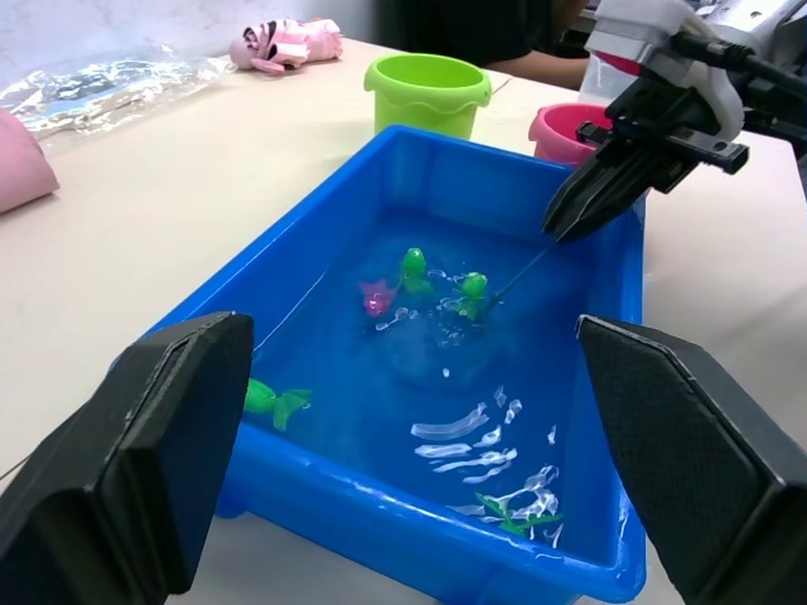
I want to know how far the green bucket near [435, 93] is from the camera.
The estimated depth of the green bucket near [435, 93] from the camera is 41 centimeters.
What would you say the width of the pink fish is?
A grasp on the pink fish requires a jaw opening of about 2 centimeters.
